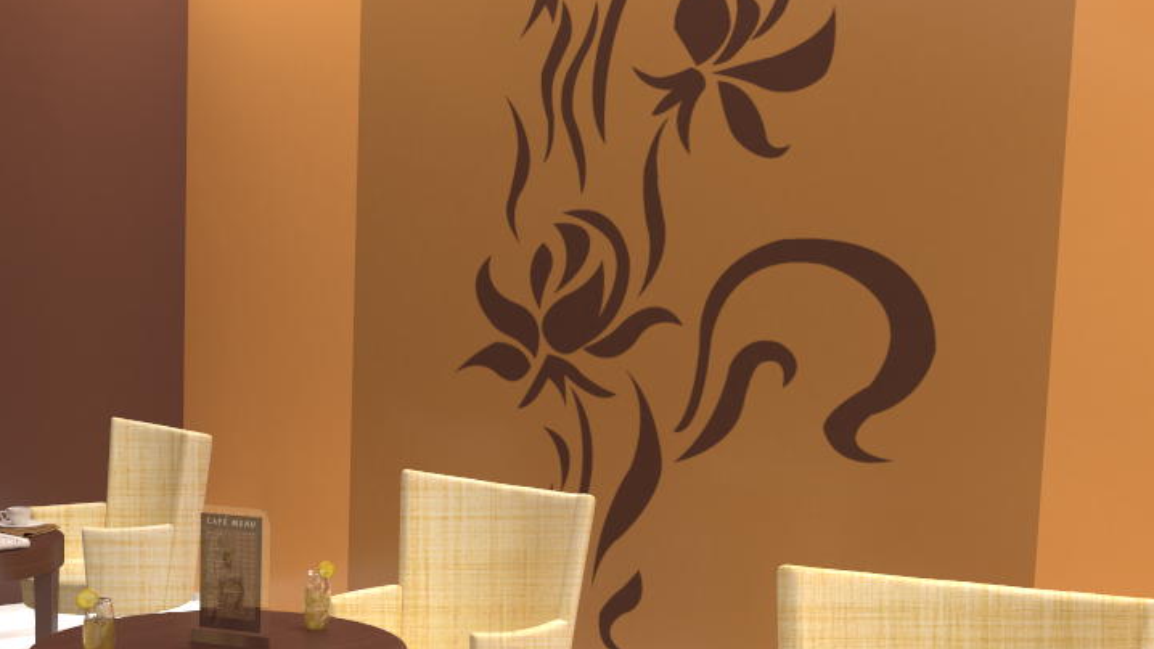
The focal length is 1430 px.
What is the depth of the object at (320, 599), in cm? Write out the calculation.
Endpoints: (323, 560), (319, 630)
True size ≈ 17.7 cm
Size in the image = sqrt((323 - 319)^2 + (630 - 560)^2) = 70 px
Depth = focal length * true size / size in the image = 1430 * 17.7 / 70 = 361.6 cm
